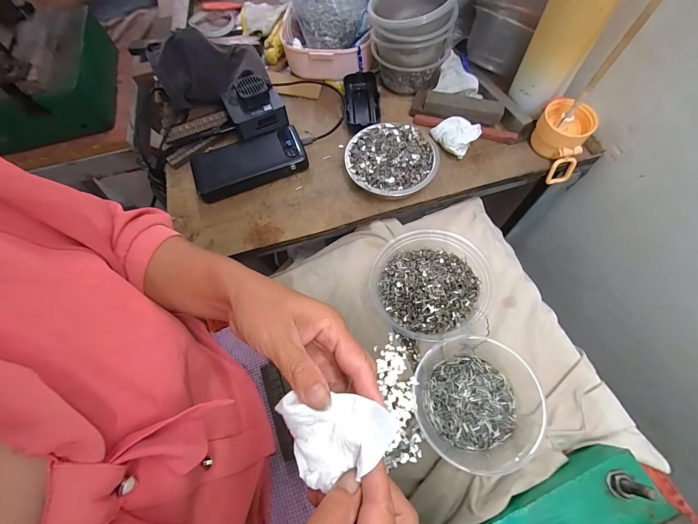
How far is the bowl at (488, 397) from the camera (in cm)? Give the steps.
Edge pixels: (479, 336), (479, 476)
Real size ≈ 14.8 cm
Size in the image = 476 − 336 = 140 px
Focal length ≈ 320 px
Distance from the camera = focal length × real size / size in the image = 320 × 14.8 / 140 = 33.8 cm
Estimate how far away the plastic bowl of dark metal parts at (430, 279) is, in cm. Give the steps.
Edge pixels: (369, 285), (492, 286)
Real size ≈ 14.7 cm
Size in the image = √((492 − 369)² + (286 − 285)²) = 123 px
Distance from the camera = focal length × real size / size in the image = 320 × 14.7 / 123 = 38.2 cm
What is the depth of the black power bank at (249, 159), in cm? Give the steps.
Edge pixels: (194, 182), (302, 144)
Real size ≈ 16.4 cm
Size in the image = √((302 − 194)² + (182 − 144)²) = 114 px
Distance from the camera = focal length × real size / size in the image = 320 × 16.4 / 114 = 46.0 cm
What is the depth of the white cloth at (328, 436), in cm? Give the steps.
Edge pixels: (285, 425), (398, 425)
Real size ≈ 6.9 cm
Size in the image = 398 − 285 = 113 px
Distance from the camera = focal length × real size / size in the image = 320 × 6.9 / 113 = 19.5 cm
